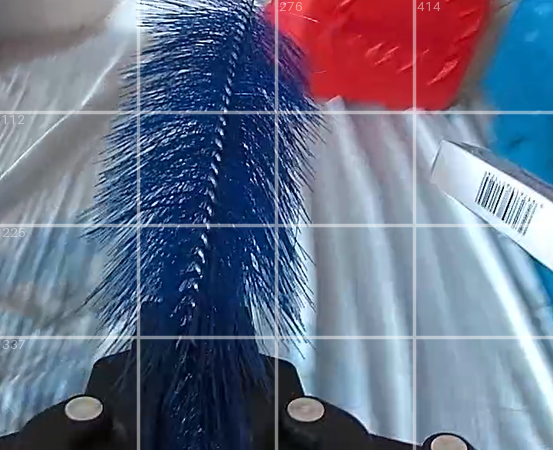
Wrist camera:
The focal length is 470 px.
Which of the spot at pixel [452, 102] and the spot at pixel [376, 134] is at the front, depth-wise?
the spot at pixel [376, 134]
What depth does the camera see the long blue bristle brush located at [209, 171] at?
~115 mm
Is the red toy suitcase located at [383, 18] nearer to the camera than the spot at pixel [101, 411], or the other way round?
the spot at pixel [101, 411]
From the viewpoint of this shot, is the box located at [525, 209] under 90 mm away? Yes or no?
no
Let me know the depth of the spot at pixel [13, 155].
~407 mm
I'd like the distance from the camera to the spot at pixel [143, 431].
~73 mm
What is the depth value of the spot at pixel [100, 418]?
~70 mm
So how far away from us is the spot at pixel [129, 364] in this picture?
~85 mm
